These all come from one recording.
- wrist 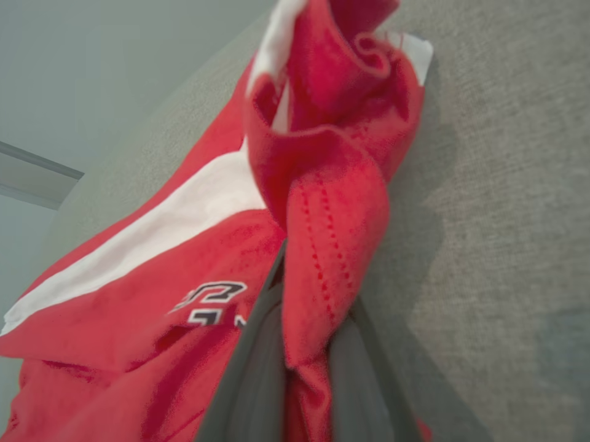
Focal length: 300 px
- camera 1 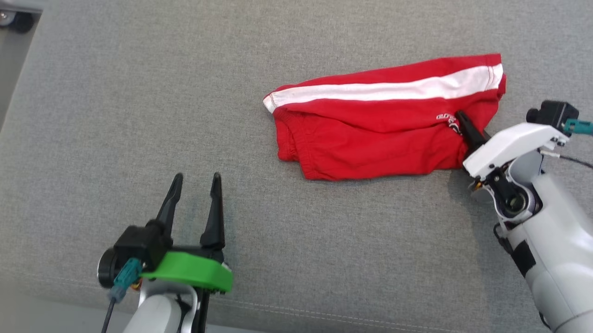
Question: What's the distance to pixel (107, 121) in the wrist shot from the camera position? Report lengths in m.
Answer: 0.744 m.

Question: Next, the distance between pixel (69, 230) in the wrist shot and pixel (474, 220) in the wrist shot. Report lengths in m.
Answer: 0.411 m.

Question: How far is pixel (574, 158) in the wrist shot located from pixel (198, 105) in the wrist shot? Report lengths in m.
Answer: 0.218 m.

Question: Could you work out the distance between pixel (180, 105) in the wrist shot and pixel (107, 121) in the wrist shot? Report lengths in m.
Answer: 0.634 m.

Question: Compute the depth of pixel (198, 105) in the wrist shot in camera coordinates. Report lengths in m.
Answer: 0.223 m.

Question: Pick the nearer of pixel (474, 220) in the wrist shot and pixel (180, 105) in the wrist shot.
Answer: Pixel (474, 220) in the wrist shot.

